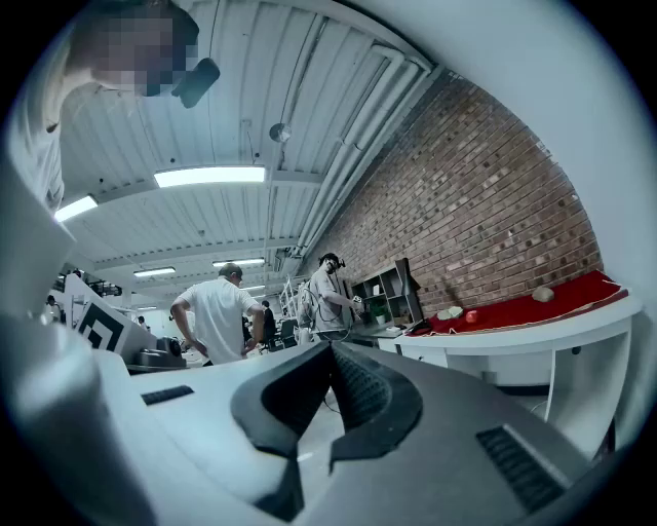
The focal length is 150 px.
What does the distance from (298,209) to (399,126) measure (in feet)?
6.86

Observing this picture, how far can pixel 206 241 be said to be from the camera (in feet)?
9.19

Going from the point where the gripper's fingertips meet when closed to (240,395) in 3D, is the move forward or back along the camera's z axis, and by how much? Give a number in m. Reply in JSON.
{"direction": "back", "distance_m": 0.066}

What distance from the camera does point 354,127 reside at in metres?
1.18

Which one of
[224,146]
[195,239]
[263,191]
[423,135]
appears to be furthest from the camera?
[195,239]

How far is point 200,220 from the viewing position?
7.186ft

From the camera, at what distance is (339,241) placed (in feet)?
8.51

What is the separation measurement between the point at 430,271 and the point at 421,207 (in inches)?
22.75

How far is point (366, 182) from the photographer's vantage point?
1.80 meters

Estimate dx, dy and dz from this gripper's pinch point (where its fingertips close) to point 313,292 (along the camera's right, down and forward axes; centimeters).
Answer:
(-15.1, 21.3, 135.7)

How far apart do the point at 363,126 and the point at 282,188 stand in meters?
1.45

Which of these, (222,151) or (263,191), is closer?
(222,151)

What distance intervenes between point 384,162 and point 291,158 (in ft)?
3.82

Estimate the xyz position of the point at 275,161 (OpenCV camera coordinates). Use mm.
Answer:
(-618, -1165, 1522)

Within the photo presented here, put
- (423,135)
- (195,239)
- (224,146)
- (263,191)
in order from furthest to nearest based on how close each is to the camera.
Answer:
(195,239), (263,191), (224,146), (423,135)

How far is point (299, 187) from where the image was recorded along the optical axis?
89.59 inches

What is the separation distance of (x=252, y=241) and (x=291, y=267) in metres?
1.25

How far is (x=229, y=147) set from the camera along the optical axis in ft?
4.32

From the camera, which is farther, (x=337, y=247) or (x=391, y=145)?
(x=337, y=247)

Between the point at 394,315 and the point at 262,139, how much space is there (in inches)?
94.54

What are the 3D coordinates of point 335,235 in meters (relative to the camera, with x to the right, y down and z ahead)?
(0.088, -0.504, 2.694)

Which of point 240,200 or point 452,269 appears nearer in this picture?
point 452,269

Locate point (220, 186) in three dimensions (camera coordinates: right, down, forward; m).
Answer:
(-1.524, -1.082, 1.757)

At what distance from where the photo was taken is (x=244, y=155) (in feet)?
4.89

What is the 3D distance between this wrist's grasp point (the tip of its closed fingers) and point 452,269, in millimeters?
1348

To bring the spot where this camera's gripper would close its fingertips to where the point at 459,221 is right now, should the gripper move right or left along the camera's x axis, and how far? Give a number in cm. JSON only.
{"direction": "right", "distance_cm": 97.5}

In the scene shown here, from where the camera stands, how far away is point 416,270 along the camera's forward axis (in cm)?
135.8
